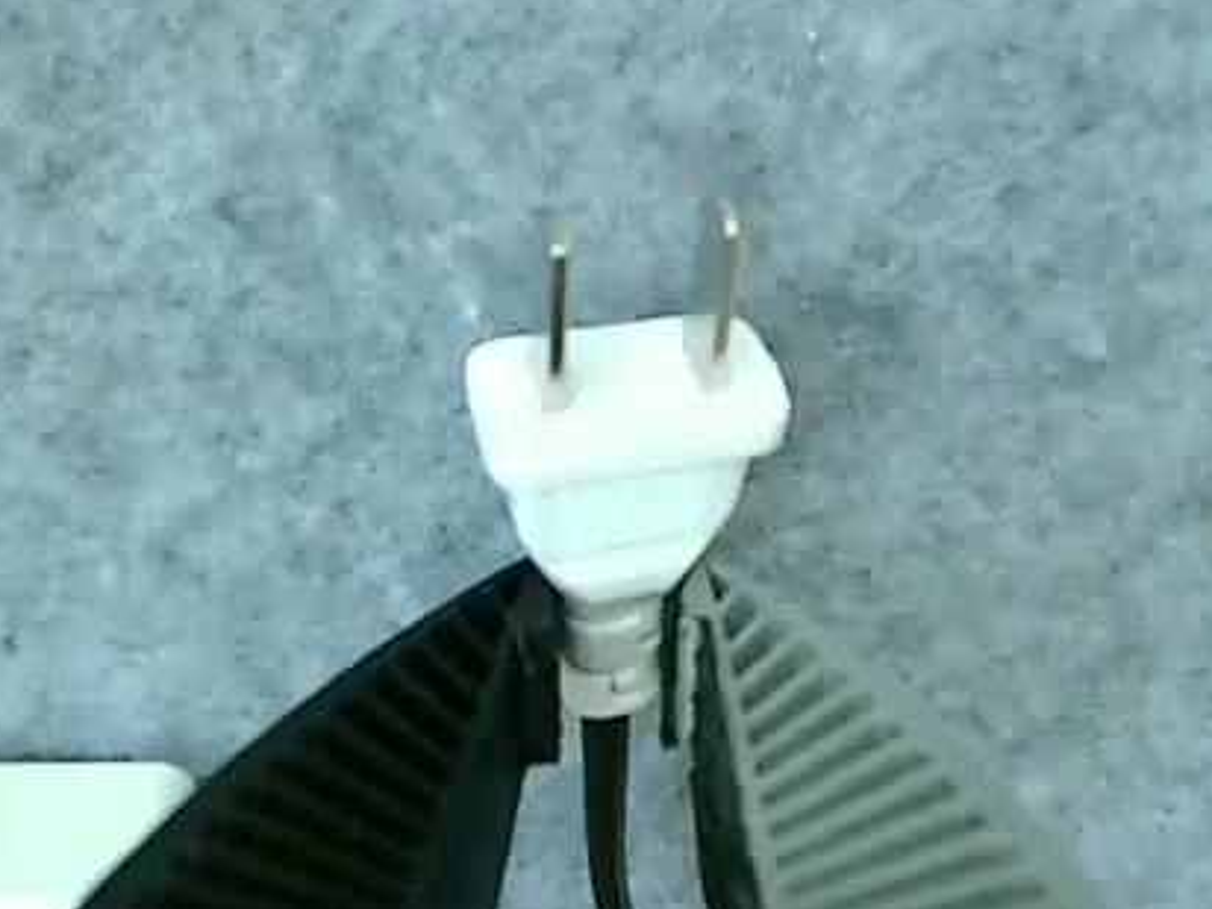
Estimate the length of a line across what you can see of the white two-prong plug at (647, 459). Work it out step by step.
Physical size ≈ 2.4 cm
Edge pixels: (510, 499), (787, 420)
Size in pixels = sqrt((787 - 510)^2 + (499 - 420)^2) = 288 px
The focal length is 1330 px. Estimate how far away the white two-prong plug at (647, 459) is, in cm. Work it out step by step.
Distance from the camera = focal length * physical size / size in pixels = 1330 * 2.4 / 288 = 11.1 cm
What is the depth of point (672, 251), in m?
0.121
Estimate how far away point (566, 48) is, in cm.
10.9
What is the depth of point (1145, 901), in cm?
19.1
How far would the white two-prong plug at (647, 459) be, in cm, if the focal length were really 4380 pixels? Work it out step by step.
Distance from the camera = focal length * physical size / size in pixels = 4380 * 2.4 / 288 = 36.5 cm
